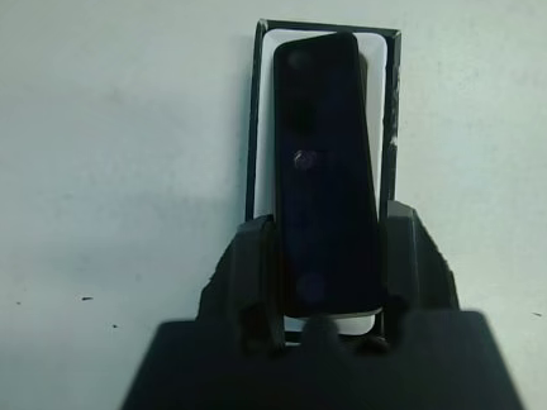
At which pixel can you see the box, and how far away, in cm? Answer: (x=389, y=99), 13cm
